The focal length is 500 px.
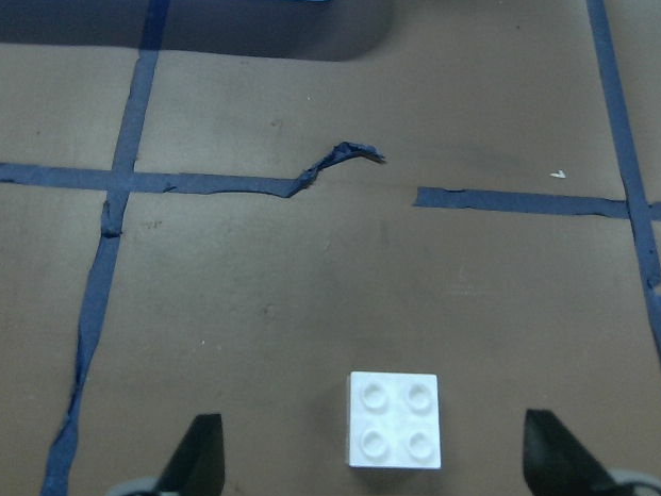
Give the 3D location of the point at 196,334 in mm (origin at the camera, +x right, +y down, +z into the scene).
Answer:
(-55, 35, 203)

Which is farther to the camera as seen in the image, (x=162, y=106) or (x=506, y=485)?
(x=162, y=106)

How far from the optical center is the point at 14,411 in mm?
190

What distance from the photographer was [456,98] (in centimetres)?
24.9

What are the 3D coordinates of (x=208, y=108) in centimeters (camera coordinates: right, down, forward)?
(-5.9, -6.8, 24.0)

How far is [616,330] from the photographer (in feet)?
0.690

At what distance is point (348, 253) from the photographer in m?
0.217

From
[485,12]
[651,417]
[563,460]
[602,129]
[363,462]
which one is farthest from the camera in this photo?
[485,12]

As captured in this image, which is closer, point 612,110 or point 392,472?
point 392,472

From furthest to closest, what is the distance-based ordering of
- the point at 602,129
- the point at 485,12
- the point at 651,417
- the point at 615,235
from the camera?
1. the point at 485,12
2. the point at 602,129
3. the point at 615,235
4. the point at 651,417

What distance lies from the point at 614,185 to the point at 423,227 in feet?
0.318

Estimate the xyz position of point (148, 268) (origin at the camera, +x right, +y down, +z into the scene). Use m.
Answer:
(-0.077, 0.009, 0.211)

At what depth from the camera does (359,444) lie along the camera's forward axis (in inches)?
6.78

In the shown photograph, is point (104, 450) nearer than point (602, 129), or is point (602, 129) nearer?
point (104, 450)

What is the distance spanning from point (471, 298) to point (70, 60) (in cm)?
22.5

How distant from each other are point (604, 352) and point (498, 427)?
0.057m

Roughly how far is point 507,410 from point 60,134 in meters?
0.232

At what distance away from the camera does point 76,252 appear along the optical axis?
21.3cm

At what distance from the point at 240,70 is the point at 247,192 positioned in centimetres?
6.8

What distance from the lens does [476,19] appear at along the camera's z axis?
268mm

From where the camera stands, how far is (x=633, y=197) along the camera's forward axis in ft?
0.765

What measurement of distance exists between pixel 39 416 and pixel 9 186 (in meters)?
0.103

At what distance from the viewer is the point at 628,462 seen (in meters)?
0.192
